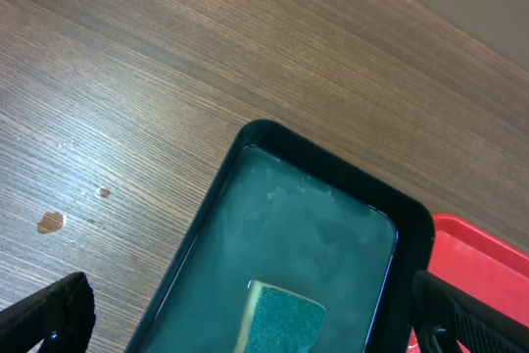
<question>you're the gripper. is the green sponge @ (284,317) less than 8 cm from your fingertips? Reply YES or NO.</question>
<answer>NO</answer>
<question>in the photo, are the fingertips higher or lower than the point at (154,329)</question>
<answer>higher</answer>
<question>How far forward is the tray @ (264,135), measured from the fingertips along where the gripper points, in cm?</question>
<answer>18.7 cm</answer>
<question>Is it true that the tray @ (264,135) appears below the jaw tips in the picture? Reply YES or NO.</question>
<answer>NO</answer>
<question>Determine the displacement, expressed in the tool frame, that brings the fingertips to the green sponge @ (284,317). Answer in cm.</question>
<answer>2.5 cm to the right, 12.0 cm down, 9.1 cm forward</answer>
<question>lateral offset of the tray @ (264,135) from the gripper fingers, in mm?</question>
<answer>12 mm to the right</answer>
